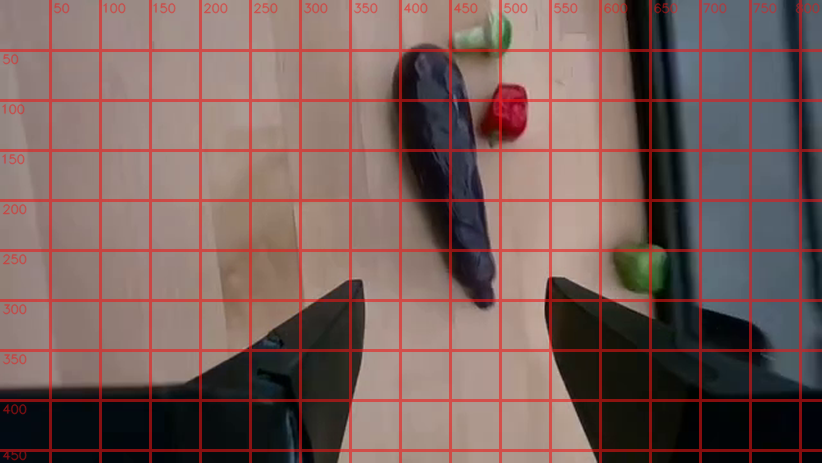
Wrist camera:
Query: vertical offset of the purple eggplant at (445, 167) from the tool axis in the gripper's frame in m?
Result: up: 0.007
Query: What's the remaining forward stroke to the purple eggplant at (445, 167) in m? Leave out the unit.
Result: 0.137
